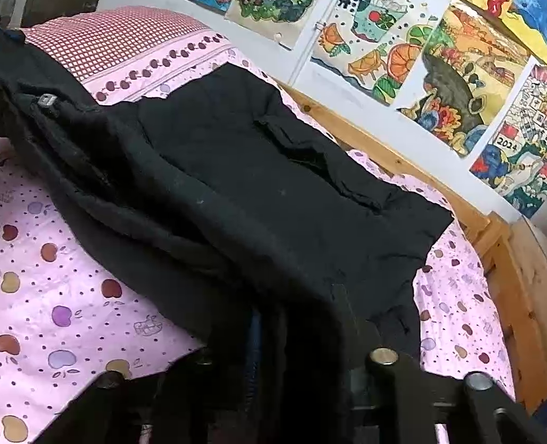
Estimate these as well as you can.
51cm: is the spot at [119, 311] farther than that from the camera? Yes or no?
no
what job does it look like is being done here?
it looks like a piece of clothing is being handled on a bed, maybe to fold it.
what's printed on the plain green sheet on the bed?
the sheet isn't plain green, it's pale pink with lots of coloured spots on it.
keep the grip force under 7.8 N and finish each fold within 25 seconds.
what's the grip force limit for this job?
the grip force should stay under 7.8 N.
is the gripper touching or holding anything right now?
it seems to be holding or touching some dark fabric right in front of the camera.
Which of these two is further from the camera: the garment located at [245, 173], the spot at [425, 39]? Tell me briefly.
The spot at [425, 39] is deeper.
Which has the larger distance to the camera, the wooden bed rail located at [513, 278] or the spot at [54, 37]? Tell me briefly.
That would be the wooden bed rail located at [513, 278].
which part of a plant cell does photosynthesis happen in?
the chloroplast
